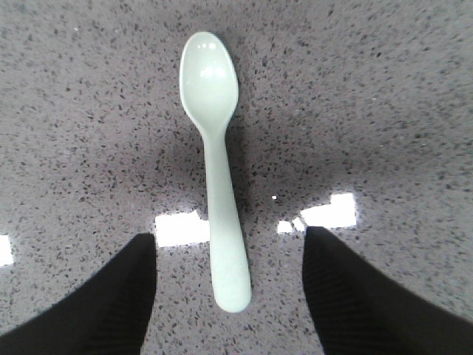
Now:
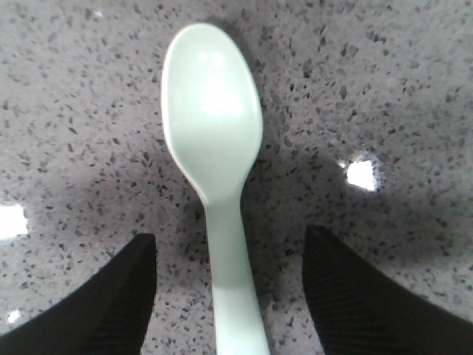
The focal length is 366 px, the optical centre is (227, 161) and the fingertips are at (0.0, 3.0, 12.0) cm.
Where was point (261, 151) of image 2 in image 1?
[238, 110]
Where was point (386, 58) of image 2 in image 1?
[309, 55]
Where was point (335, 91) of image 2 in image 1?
[281, 74]
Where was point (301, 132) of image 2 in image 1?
[261, 98]
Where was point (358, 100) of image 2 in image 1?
[294, 80]
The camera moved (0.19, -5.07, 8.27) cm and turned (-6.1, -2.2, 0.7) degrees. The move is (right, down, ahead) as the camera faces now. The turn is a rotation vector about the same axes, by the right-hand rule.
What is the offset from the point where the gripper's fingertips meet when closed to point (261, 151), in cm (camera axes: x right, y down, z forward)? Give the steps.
Match in image 1: (238, 110)
Lens distortion: small
With the camera's turn undone = (238, 110) rotated by (6.1, 2.2, -0.7) degrees = (252, 69)
Shift in y = 69 − 151 = -82 px
Pixels from centre = 69 − 161 = -92 px
Depth = (focal length × move down − pixels from centre × move ahead) / shift = (366 × (-5.07) − (-92) × 8.27) / (-82) = (-1855.62 − (-760.84)) / (-82) = -1094.78 / (-82) = 13.4 cm
Right of the camera = (x − centre x) × depth / focal length = (261 − 227) × 13.4 / 366 = 1.2 cm
Down from the camera = (y − centre y) × depth / focal length = (151 − 161) × 13.4 / 366 = -0.4 cm
Offset = (right, down, depth) − fingertips = (1.2, -0.4, 13.4) − (0.0, 3.0, 12.0) = (1.2, -3.4, 1.4) cm
If I closed now, would that point be between the fingertips? no
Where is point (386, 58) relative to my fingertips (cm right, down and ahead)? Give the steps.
Match in image 1: (309, 55)
Lens distortion: small
With the camera's turn undone = (309, 55) rotated by (6.1, 2.2, -0.7) degrees = (326, 9)
Shift in x = 326 − 386 = -60 px
Pixels from centre = 326 − 227 = 99 px
Depth = (focal length × move right − pixels from centre × move ahead) / shift = (366 × 0.19 − 99 × 8.27) / (-60) = (69.54 − 818.73) / (-60) = -749.19 / (-60) = 12.5 cm
Right of the camera = (x − centre x) × depth / focal length = (386 − 227) × 12.5 / 366 = 5.4 cm
Down from the camera = (y − centre y) × depth / focal length = (58 − 161) × 12.5 / 366 = -3.5 cm
Offset = (right, down, depth) − fingertips = (5.4, -3.5, 12.5) − (0.0, 3.0, 12.0) = (5.4, -6.5, 0.5) cm
If I closed now, would that point be between the fingertips? no
